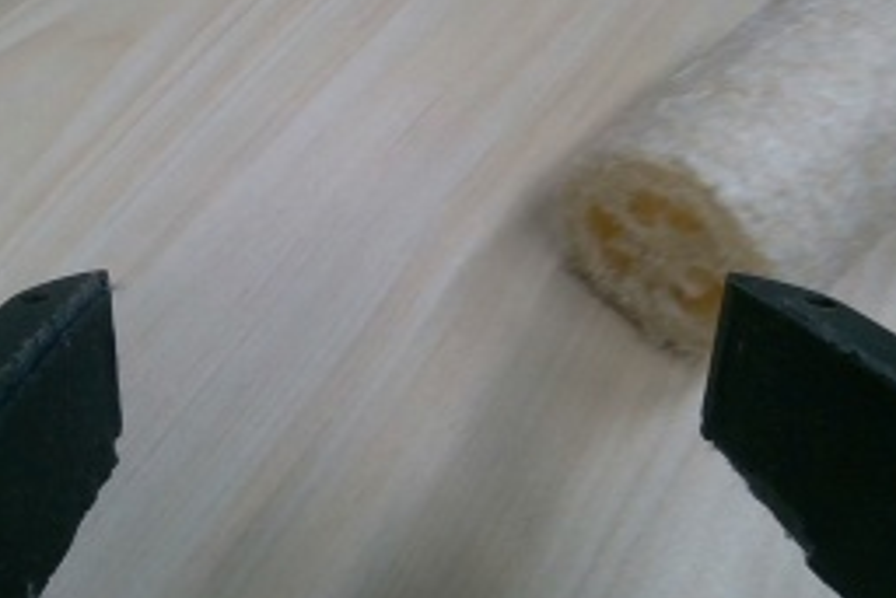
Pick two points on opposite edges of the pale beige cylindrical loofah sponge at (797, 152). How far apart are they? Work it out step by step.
Actual size ~ 4.6 cm
Endpoints: (718, 44), (867, 247)
Size in pixels = sqrt((867 - 718)**2 + (247 - 44)**2) = 252 px
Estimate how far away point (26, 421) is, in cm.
7.3
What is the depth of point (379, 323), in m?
0.157
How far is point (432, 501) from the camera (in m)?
0.139
